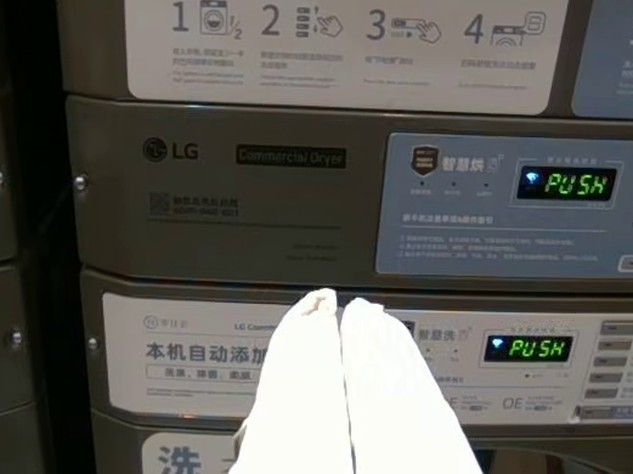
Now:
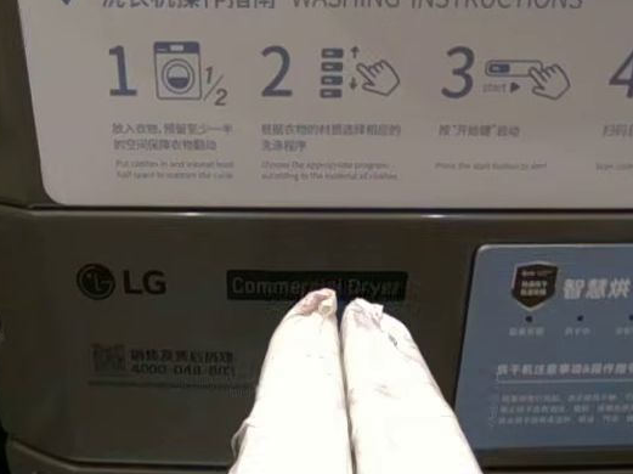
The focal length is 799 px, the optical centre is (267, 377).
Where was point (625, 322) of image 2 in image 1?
[482, 188]
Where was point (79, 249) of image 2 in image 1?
[146, 128]
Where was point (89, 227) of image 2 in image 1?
[153, 113]
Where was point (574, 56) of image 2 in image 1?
[443, 18]
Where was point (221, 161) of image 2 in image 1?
[236, 73]
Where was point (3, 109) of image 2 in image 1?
[107, 37]
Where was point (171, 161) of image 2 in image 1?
[206, 72]
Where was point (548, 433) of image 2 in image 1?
[437, 265]
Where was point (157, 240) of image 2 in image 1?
[194, 123]
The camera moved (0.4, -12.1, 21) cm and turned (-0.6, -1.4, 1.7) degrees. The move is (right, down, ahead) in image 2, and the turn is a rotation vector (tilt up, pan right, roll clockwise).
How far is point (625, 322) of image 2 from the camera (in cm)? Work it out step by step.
Match in image 1: (482, 188)
Lens distortion: small
Without the rotation = (482, 188) rotated by (0.6, 1.4, -1.7) degrees = (498, 171)
Shift in y = 171 - 322 = -151 px
Pixels from centre = 171 - 377 = -206 px
Depth = (focal length × move down - pixels from centre × move ahead) / shift = (799 × (-12.1) - (-206) × 21) / (-151) = (-9667.9 - (-4326)) / (-151) = -5341.9 / (-151) = 35.4 cm
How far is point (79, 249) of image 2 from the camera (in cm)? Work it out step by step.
Match in image 1: (146, 128)
Lens distortion: small
Without the rotation = (146, 128) rotated by (0.6, 1.4, -1.7) degrees = (158, 123)
Shift in y = 123 - 249 = -126 px
Pixels from centre = 123 - 377 = -254 px
Depth = (focal length × move down - pixels from centre × move ahead) / shift = (799 × (-12.1) - (-254) × 21) / (-126) = (-9667.9 - (-5334)) / (-126) = -4333.9 / (-126) = 34.4 cm
